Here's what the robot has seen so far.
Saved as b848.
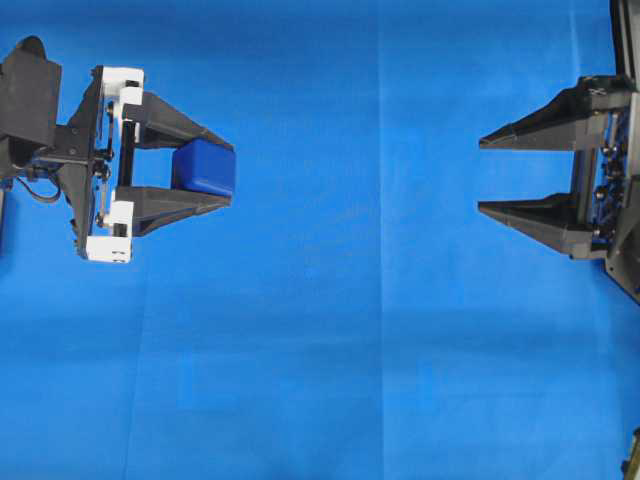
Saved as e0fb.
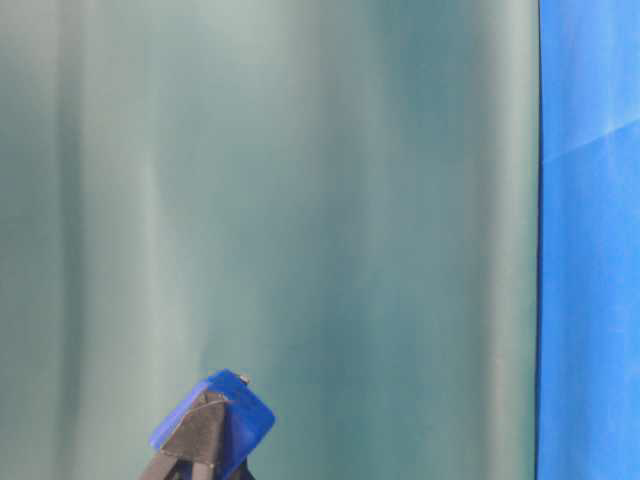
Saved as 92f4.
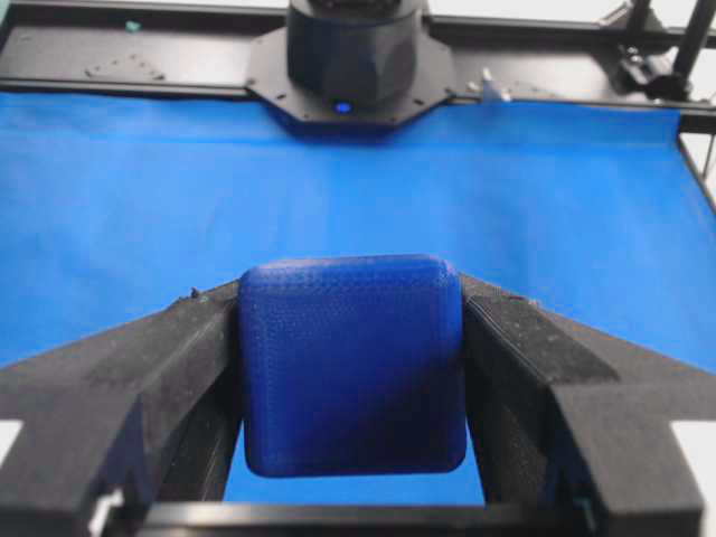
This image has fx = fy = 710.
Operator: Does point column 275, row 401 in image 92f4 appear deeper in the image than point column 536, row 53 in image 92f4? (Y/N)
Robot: N
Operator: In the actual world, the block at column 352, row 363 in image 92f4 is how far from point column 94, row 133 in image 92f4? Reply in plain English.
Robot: The block at column 352, row 363 in image 92f4 and point column 94, row 133 in image 92f4 sit about 565 millimeters from each other.
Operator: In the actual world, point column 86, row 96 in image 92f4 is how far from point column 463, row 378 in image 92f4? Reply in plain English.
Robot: The actual distance between point column 86, row 96 in image 92f4 and point column 463, row 378 in image 92f4 is close to 616 millimeters.
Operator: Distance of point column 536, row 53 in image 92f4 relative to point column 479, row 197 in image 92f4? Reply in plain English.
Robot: The vector from point column 479, row 197 in image 92f4 to point column 536, row 53 in image 92f4 has a length of 265 millimeters.
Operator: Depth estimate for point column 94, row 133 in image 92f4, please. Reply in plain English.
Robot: Judging by eye, point column 94, row 133 in image 92f4 is 636 millimeters from the camera.
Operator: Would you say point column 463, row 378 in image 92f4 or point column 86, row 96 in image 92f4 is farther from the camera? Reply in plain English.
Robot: Between point column 86, row 96 in image 92f4 and point column 463, row 378 in image 92f4, the one that lies farther from the camera is point column 86, row 96 in image 92f4.
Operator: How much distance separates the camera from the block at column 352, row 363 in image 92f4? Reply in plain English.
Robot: The distance between the lens and the block at column 352, row 363 in image 92f4 is 136 millimeters.
